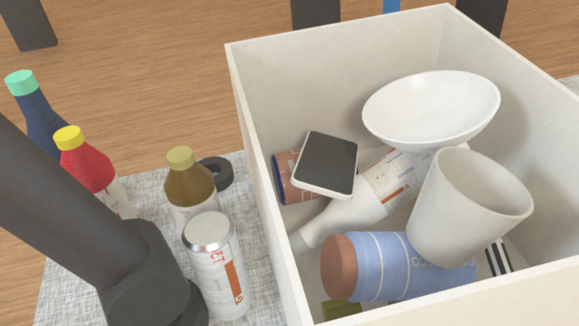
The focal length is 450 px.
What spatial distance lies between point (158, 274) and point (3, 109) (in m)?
2.226

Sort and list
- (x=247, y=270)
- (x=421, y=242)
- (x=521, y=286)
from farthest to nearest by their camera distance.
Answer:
1. (x=247, y=270)
2. (x=421, y=242)
3. (x=521, y=286)

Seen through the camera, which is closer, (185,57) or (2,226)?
(2,226)

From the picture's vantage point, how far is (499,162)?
21.45 inches

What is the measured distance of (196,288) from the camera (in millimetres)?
509

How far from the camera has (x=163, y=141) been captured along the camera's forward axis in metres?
1.871

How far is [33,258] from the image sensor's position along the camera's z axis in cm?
145.1

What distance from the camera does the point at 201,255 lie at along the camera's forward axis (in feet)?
1.407

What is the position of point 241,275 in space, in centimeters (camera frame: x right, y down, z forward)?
(-5.1, 12.0, 47.7)

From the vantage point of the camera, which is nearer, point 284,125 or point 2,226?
point 2,226

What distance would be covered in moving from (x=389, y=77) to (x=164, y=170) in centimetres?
38.0

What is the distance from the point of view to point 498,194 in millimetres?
412

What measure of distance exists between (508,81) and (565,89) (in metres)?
0.078

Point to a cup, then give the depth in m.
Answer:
(459, 219), 0.362 m

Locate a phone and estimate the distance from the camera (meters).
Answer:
(327, 166), 0.526 meters

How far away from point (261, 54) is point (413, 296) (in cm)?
34.0

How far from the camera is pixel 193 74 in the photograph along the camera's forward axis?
2291mm

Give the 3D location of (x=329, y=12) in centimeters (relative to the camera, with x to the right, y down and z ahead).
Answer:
(20.2, -75.2, 223.9)

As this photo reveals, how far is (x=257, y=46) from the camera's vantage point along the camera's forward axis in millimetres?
562

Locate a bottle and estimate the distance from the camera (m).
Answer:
(189,187), 0.525 m
